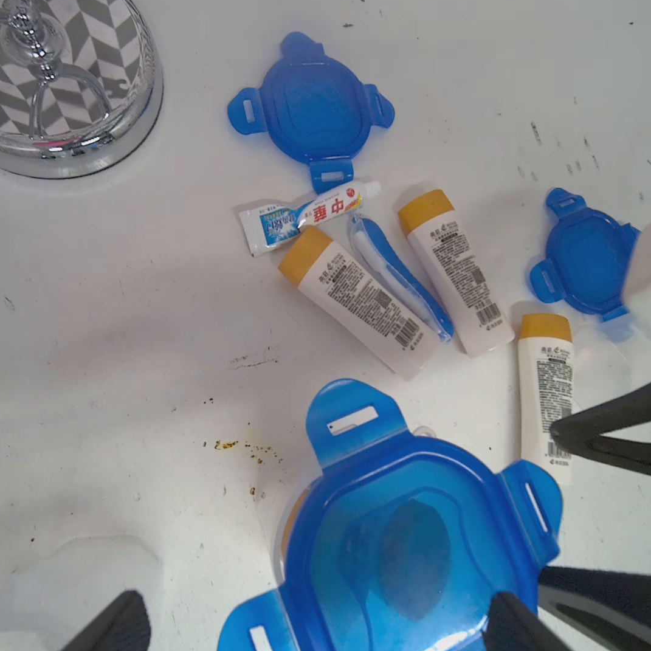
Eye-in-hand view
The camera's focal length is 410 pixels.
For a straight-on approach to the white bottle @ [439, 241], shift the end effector 10.3cm to the right and 3.4cm up.
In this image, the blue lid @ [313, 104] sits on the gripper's right.
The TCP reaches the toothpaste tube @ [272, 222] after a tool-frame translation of 1.8cm to the left, 4.6cm up and 23.8cm forward.
